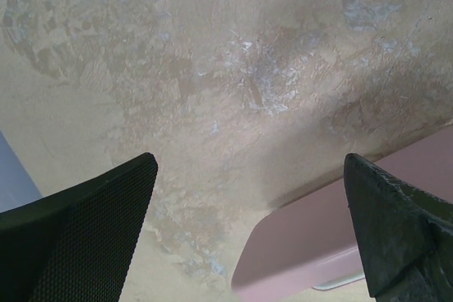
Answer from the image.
<question>Given the gripper's current pointing direction, how far ahead of the fingertips is the light blue cloth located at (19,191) in cm? Tell me briefly.</question>
<answer>Close to 7.5 cm.</answer>
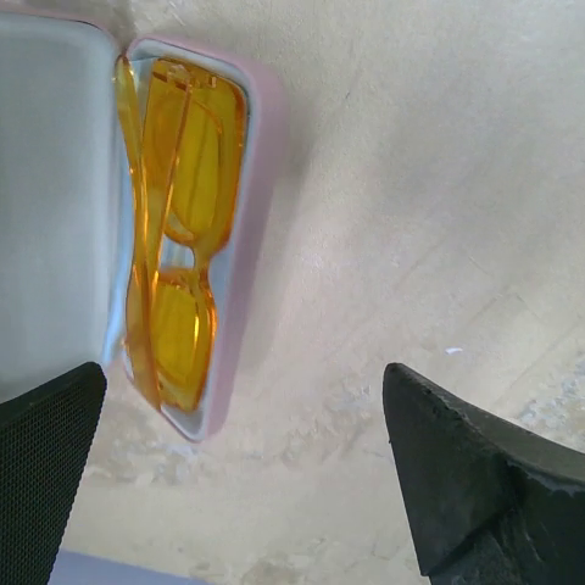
<question>Given the gripper's current pointing direction, how far ahead of the fingertips is the pink-rimmed case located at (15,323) in cm? Tell me briefly.</question>
<answer>Close to 7.7 cm.</answer>
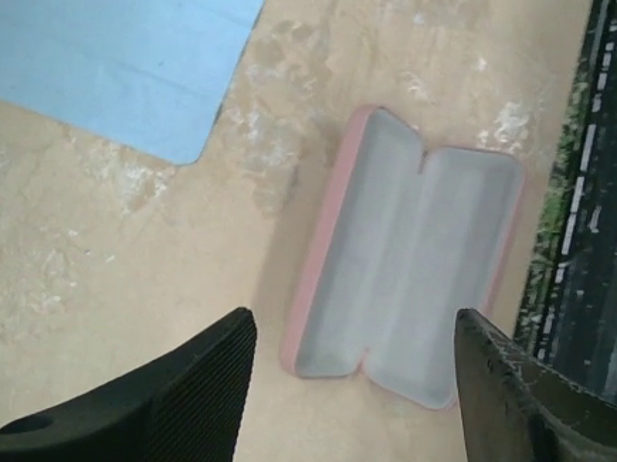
<question>Given the gripper's current pointing direction, how far ahead of the fingertips is the light blue cloth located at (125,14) in cm? Tell me briefly.</question>
<answer>Close to 24.0 cm.</answer>
